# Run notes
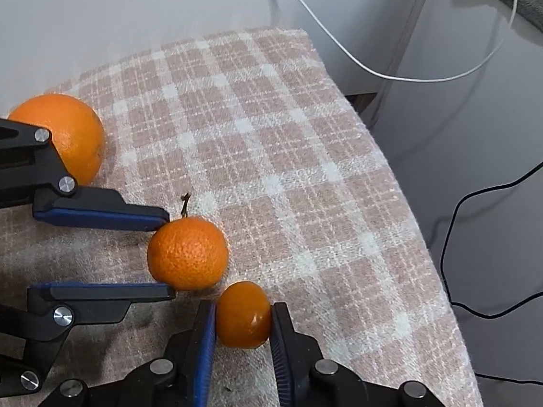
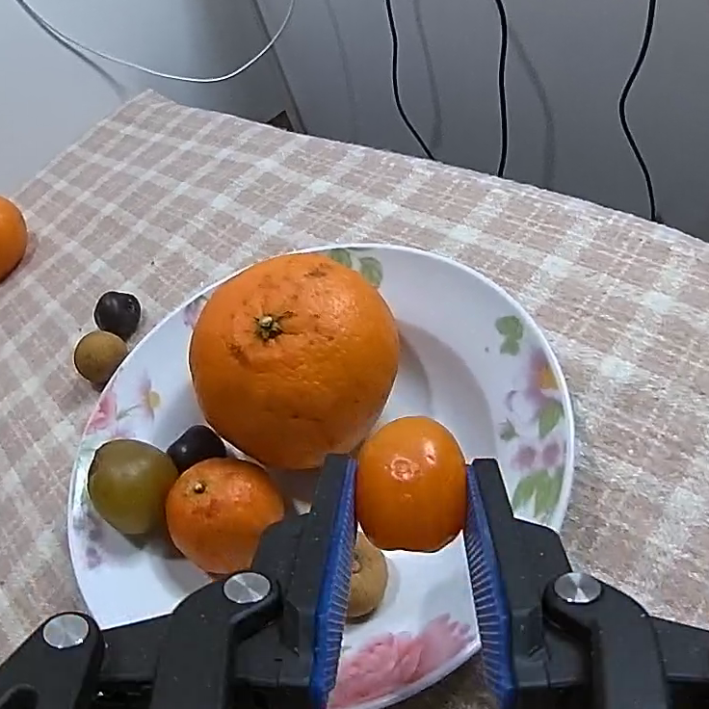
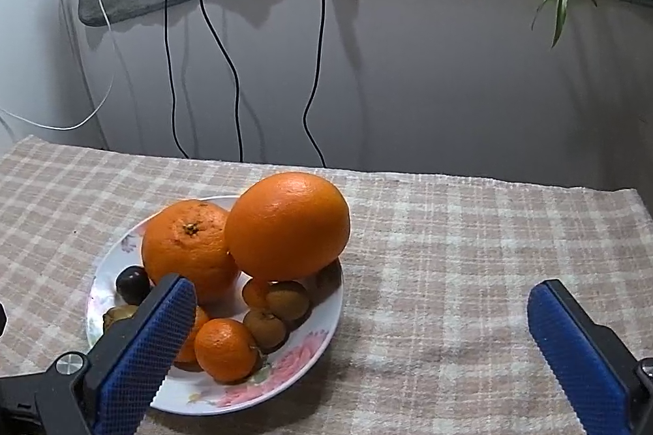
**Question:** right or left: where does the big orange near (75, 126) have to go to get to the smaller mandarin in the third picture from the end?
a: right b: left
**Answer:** a: right

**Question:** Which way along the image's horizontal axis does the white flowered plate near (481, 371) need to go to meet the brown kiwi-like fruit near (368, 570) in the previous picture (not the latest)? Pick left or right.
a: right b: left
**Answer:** b: left

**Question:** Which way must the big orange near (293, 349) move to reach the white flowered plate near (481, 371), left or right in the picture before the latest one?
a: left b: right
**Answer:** b: right

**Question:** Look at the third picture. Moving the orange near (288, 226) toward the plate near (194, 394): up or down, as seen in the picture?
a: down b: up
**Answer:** a: down

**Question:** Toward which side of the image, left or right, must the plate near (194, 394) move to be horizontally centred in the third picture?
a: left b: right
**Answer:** b: right

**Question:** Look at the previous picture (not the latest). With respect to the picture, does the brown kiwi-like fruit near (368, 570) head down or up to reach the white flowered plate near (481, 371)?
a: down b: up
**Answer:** b: up

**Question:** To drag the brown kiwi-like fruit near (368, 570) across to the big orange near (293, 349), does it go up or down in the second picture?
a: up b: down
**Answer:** a: up

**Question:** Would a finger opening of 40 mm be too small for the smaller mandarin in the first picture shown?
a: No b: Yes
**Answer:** a: No

